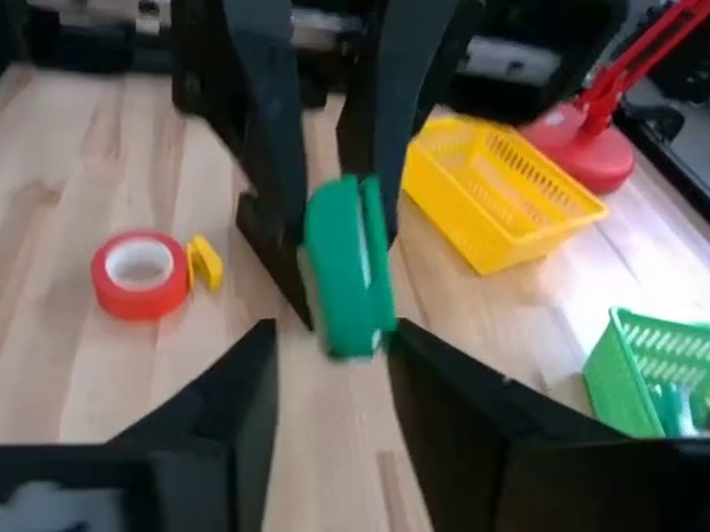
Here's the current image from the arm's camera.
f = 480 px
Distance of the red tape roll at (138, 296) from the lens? 30.0 cm.
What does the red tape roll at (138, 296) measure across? 5.9 cm.
